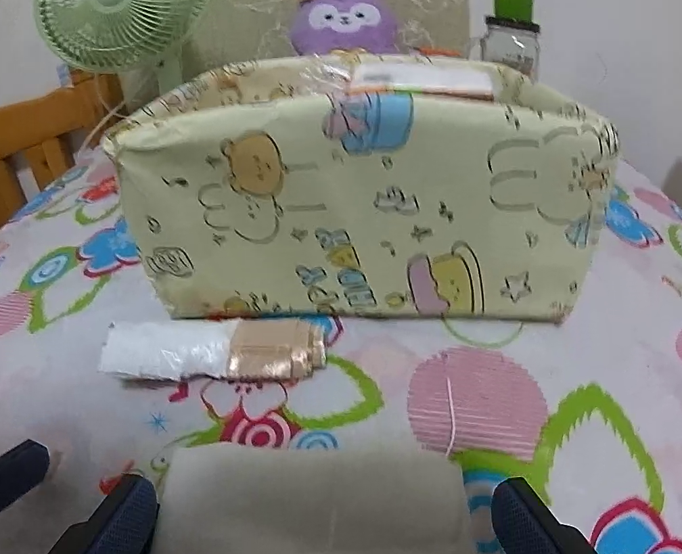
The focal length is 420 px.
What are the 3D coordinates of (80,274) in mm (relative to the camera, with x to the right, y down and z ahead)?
(-173, -10, 241)

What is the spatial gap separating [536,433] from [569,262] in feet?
0.235

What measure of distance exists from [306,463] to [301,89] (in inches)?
9.28

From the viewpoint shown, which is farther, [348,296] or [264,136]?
[348,296]

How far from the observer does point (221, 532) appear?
8.9cm

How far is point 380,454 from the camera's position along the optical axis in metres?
0.108

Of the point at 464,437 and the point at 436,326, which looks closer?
the point at 464,437

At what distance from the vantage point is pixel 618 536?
98mm

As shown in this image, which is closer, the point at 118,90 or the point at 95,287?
the point at 95,287

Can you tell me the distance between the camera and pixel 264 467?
0.339 ft

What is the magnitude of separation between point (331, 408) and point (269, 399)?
2.5 centimetres

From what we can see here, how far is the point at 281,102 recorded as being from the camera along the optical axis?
12.9 cm

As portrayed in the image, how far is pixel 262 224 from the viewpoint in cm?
15.5

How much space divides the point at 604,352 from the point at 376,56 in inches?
8.59

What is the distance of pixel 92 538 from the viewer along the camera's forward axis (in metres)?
0.064

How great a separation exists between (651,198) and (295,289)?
0.366 meters

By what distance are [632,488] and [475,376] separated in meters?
0.080

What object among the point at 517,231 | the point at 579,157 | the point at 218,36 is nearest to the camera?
the point at 579,157

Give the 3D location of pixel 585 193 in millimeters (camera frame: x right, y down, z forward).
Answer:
(92, -36, 138)

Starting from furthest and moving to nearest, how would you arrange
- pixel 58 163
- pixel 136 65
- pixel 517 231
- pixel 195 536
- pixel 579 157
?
pixel 58 163 → pixel 136 65 → pixel 517 231 → pixel 579 157 → pixel 195 536

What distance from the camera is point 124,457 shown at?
0.133 m

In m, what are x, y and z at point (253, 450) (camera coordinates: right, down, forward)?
(-0.025, 0.049, 0.110)

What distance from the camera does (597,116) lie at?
0.138 metres
